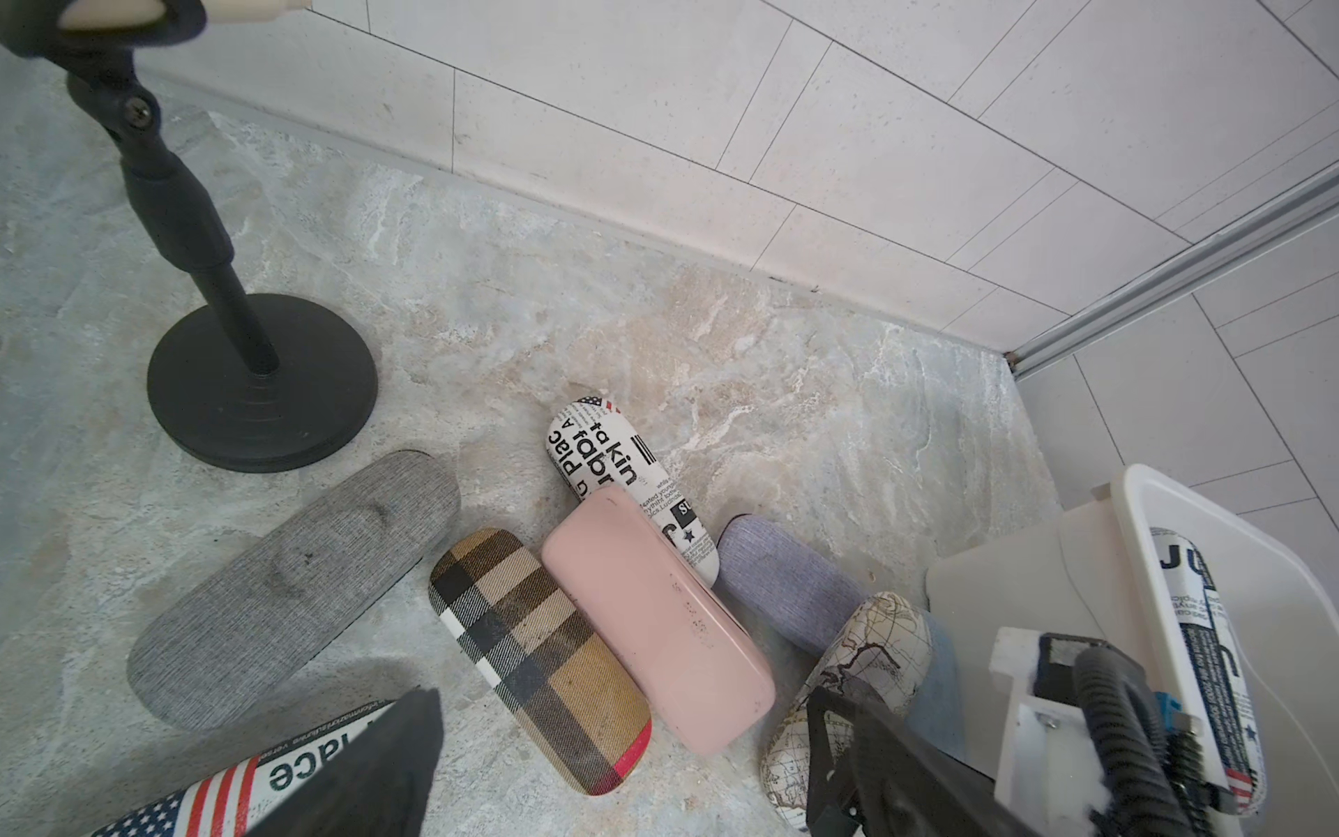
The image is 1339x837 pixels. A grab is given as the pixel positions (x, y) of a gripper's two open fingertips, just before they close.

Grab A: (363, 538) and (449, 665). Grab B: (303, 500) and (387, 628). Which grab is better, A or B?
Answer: B

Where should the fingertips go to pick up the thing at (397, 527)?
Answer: [[278, 522], [380, 631]]

